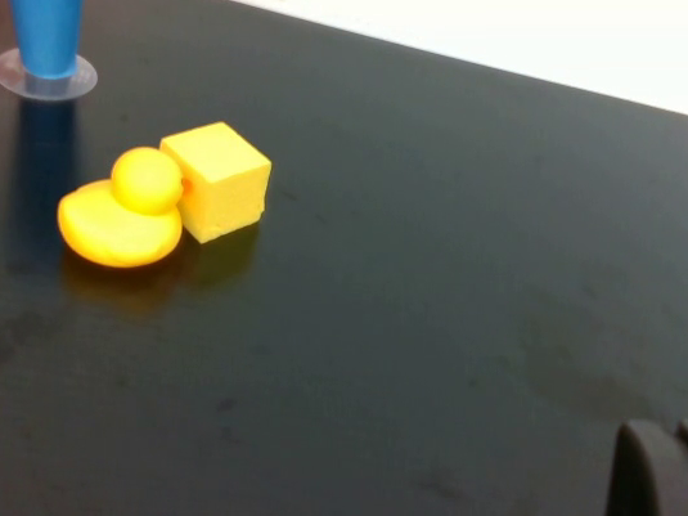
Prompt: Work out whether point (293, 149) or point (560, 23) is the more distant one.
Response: point (560, 23)

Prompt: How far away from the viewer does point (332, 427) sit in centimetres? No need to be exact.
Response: 31

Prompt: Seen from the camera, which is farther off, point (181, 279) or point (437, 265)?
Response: point (437, 265)

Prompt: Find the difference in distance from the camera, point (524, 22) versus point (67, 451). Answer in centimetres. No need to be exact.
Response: 29

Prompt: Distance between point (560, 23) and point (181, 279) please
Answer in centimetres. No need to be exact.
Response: 36

